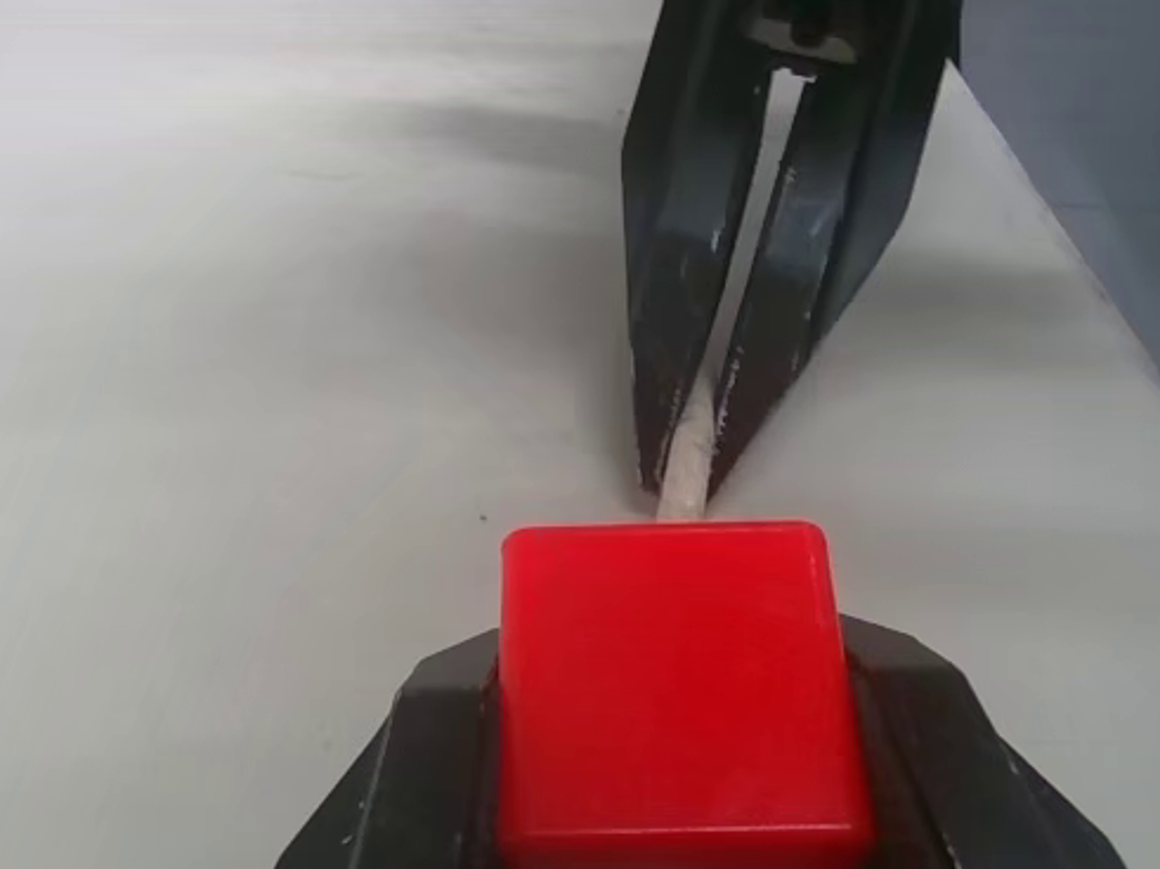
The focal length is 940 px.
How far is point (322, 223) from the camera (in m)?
0.150
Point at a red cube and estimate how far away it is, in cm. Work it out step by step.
Position in the image: (679, 685)
Opposite edges: (501, 740), (852, 727)
Apparent span = sqrt((852 - 501)^2 + (740 - 727)^2) = 351 px
Real span ≈ 2.7 cm
Depth = focal length * real span / apparent span = 940 * 2.7 / 351 = 7.2 cm
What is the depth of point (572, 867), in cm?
7.3
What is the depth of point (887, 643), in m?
0.081
